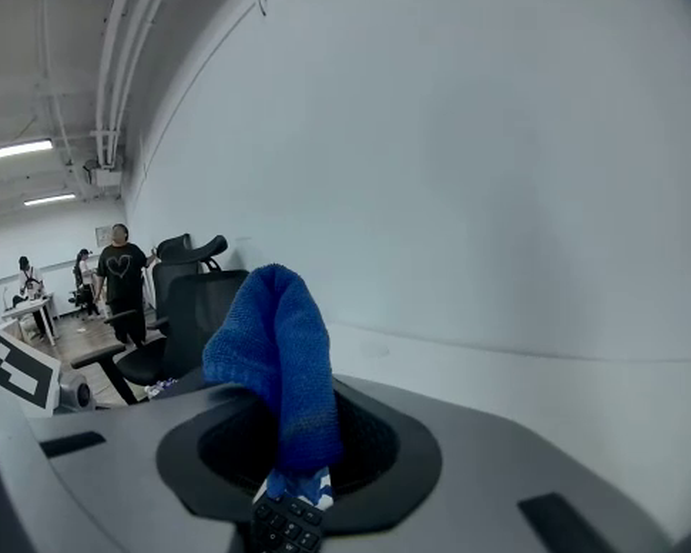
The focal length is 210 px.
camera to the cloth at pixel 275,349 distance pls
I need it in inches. 3.5 in
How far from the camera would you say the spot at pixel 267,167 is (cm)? 67.0 cm
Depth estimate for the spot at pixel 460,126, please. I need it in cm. 36.6 cm
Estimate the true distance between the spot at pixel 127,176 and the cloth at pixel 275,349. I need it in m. 4.376 m
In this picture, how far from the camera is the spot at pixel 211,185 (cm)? 90.0 cm
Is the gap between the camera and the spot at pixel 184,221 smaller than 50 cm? No
